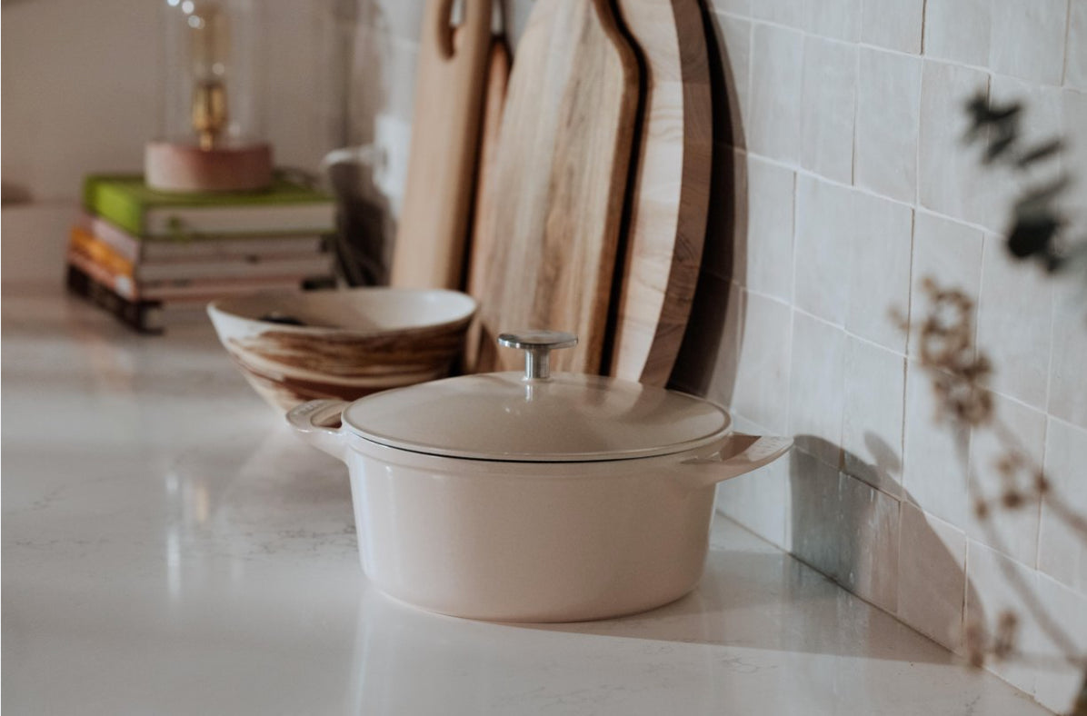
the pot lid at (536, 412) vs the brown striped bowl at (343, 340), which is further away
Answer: The brown striped bowl.
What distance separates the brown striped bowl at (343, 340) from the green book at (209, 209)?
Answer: 55 centimetres.
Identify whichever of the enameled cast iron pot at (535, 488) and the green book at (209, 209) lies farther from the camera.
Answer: The green book.
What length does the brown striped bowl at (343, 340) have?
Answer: 20 centimetres.
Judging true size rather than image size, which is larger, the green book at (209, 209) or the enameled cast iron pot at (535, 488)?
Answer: The enameled cast iron pot.
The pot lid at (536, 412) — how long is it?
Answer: 25 centimetres.
